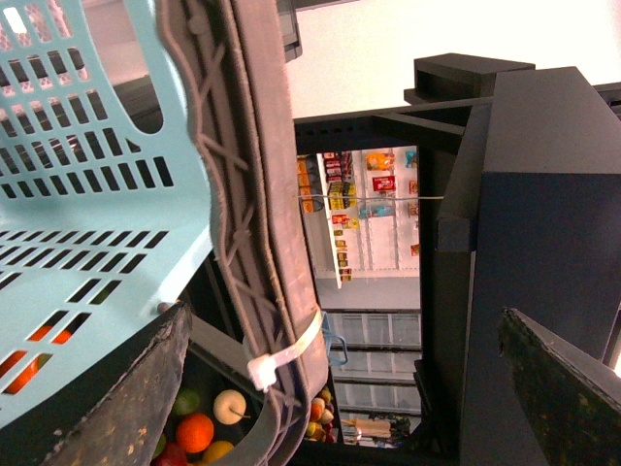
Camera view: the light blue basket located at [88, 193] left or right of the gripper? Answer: Left, I think.
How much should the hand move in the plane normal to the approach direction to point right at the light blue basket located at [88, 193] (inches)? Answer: It's 7.5 in left and 2.3 in down in the gripper's frame.
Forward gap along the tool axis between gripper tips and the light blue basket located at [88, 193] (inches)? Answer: 8.4 in from the fingertips.
